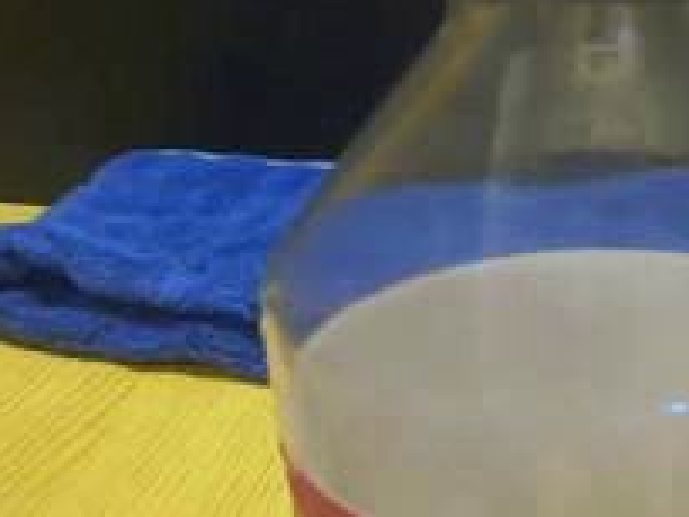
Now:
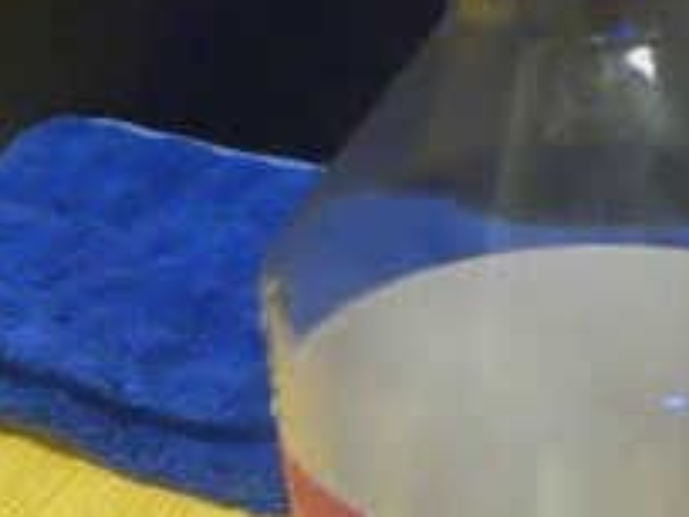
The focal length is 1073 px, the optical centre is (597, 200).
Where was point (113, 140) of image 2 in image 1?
[182, 163]
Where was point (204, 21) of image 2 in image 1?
[252, 53]
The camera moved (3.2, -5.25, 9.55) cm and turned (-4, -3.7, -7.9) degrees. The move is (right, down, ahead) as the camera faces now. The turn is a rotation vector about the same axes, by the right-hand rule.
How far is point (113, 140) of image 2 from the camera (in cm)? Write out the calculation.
Same point in image 1: (182, 163)
Lens distortion: too large to triangulate
Depth ≈ 38.1 cm
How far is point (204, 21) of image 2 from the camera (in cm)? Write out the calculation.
Same point in image 1: (252, 53)
Lens distortion: too large to triangulate
Depth ≈ 37.2 cm
